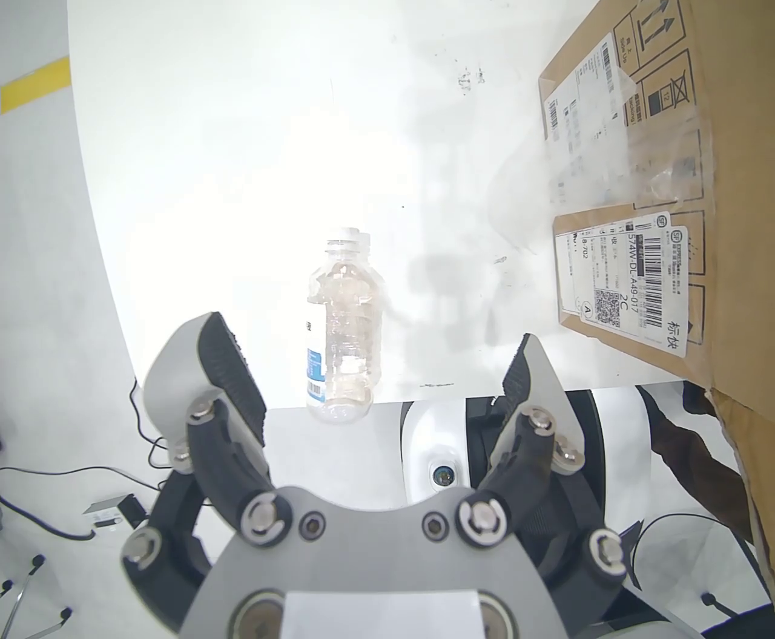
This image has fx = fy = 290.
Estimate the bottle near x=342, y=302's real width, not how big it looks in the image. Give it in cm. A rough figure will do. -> 7 centimetres
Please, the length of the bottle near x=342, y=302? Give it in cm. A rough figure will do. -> 19 centimetres
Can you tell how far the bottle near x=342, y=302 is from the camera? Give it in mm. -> 265 millimetres
